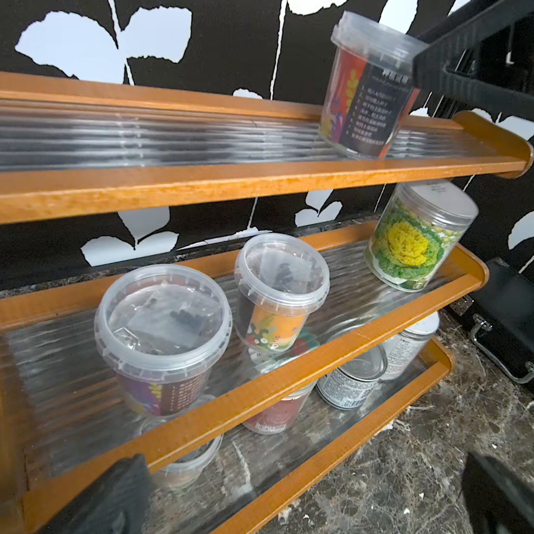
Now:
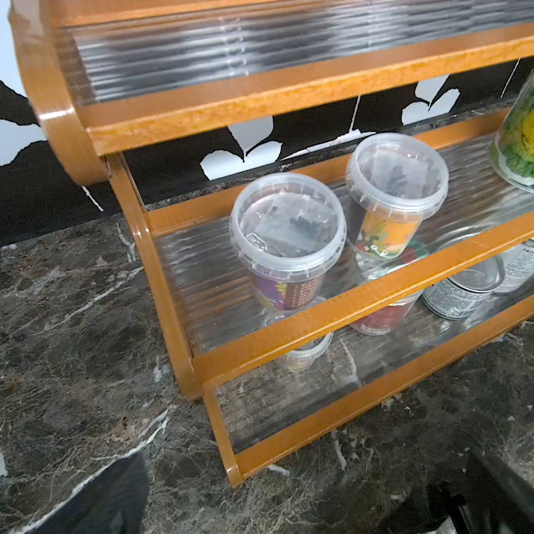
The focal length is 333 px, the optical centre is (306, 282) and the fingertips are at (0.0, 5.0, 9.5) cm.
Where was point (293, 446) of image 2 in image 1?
out of view
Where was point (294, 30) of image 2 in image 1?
[192, 136]
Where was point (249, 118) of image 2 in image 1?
[119, 207]
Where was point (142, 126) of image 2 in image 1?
out of view
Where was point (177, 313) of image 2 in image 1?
[14, 429]
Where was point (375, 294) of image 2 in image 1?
[265, 390]
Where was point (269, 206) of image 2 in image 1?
[147, 298]
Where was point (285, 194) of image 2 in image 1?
[168, 286]
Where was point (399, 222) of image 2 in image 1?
[286, 316]
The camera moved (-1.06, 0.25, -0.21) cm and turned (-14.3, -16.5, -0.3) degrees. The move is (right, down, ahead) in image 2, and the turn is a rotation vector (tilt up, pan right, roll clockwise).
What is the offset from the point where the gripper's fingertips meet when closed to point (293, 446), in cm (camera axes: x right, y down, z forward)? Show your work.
Same point in image 1: out of view, so can't triangulate
Depth ≈ 31.3 cm
Right of the camera ≈ -1.2 cm
Down from the camera ≈ 14.4 cm
From the fingertips = (right, down, depth) - fingertips = (-1.2, 14.4, 31.3) - (0.0, 5.0, 9.5) = (-1.2, 9.4, 21.8) cm
If I closed now, would that point be between the fingertips? no
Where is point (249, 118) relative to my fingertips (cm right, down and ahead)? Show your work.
Same point in image 1: (119, 207)
Lens distortion: small
Corrected for the turn = (119, 207) rotated by (14.3, 16.5, 0.3) degrees = (221, 126)
Shift in x = 221 - 249 = -28 px
Pixels from centre = 221 - 306 = -85 px
Depth = (focal length × move right - pixels from centre × move ahead) / shift = (333 × (-1.06) - (-85) × (-0.21)) / (-28) = (-352.98 - 17.85) / (-28) = -370.83 / (-28) = 13.2 cm
Right of the camera ≈ -2.3 cm
Down from the camera ≈ -6.1 cm
From the fingertips = (right, down, depth) - fingertips = (-2.3, -6.1, 13.2) - (0.0, 5.0, 9.5) = (-2.3, -11.1, 3.7) cm
If I closed now, would that point be between the fingertips? no
